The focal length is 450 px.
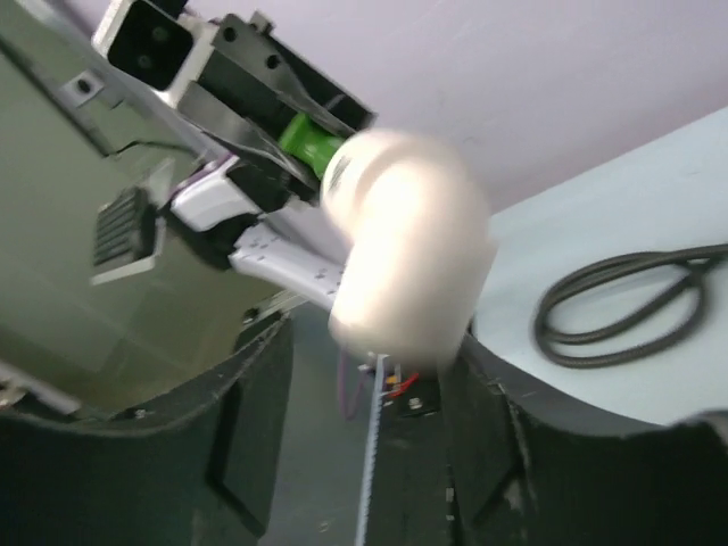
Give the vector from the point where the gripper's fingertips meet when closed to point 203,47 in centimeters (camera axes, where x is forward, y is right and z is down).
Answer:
(11.5, -9.8, -15.4)

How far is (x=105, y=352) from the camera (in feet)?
5.252

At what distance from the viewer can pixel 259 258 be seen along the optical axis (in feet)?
1.973

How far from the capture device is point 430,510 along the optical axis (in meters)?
0.502

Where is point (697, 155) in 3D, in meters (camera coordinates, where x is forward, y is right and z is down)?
(0.585, 0.438, -0.160)

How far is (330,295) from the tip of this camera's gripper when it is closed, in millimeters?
434

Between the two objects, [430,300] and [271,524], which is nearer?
[430,300]

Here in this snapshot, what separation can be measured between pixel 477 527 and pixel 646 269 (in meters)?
0.503

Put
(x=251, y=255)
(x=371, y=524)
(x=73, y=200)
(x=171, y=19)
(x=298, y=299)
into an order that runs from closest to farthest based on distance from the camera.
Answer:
(x=171, y=19), (x=371, y=524), (x=251, y=255), (x=298, y=299), (x=73, y=200)

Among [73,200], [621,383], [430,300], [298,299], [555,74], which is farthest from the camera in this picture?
[73,200]

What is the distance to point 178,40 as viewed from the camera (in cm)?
26.3

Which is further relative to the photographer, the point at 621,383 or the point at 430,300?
the point at 621,383

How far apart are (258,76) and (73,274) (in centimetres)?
141.1

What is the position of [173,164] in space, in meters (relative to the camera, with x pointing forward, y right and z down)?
(0.753, -0.333, -0.190)

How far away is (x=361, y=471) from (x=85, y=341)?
1378mm

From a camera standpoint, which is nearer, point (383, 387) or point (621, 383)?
point (621, 383)

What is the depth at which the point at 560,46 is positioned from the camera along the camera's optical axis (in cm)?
63.0

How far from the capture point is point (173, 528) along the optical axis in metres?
0.067

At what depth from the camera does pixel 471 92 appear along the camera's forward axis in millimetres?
693

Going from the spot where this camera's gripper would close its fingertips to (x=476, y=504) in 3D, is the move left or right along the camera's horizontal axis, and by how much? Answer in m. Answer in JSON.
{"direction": "right", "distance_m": 0.025}

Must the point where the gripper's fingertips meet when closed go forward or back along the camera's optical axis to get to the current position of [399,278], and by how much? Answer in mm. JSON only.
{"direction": "back", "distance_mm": 36}

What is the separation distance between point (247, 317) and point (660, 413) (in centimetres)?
89.2

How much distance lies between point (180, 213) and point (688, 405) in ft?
1.970

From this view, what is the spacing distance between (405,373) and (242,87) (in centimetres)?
48.7

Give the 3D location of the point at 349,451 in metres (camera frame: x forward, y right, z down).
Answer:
(0.639, -0.028, 0.252)

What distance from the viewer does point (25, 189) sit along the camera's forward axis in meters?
1.132

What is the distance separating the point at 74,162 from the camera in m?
1.074
